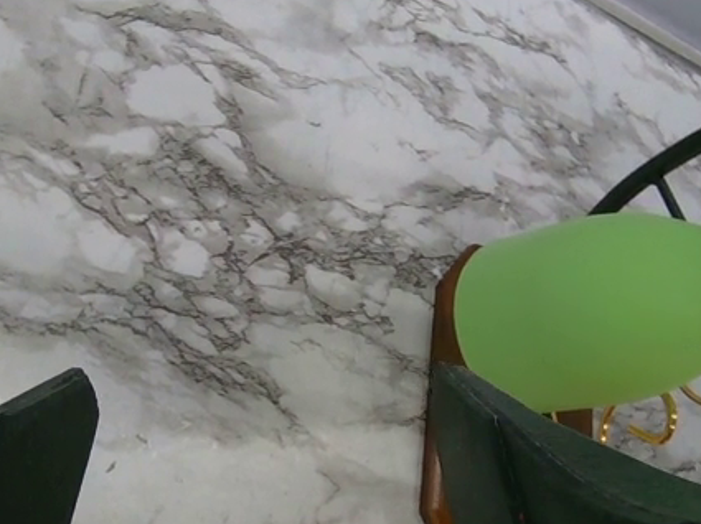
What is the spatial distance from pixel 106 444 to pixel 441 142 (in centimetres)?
30.6

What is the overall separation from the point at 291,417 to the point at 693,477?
1.156 feet

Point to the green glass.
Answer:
(617, 308)

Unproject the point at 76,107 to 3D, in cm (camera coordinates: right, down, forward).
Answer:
(-14.8, -8.3, 34.2)

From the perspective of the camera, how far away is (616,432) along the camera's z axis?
0.49 m

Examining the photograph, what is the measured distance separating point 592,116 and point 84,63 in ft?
1.38

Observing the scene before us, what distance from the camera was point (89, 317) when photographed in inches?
12.40

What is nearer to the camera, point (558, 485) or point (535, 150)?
point (558, 485)

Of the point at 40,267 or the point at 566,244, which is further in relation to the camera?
the point at 40,267

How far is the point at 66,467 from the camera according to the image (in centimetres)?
12.3

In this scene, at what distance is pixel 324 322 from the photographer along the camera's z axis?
15.15 inches

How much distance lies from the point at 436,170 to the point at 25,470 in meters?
0.39

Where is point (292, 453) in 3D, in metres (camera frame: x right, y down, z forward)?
(-0.032, 0.106, 0.351)

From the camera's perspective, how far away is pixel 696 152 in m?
0.38

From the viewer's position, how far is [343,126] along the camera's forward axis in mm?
434

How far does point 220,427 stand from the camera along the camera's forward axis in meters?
0.33

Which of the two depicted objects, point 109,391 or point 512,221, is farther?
point 512,221

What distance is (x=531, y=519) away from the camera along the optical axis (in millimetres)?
91
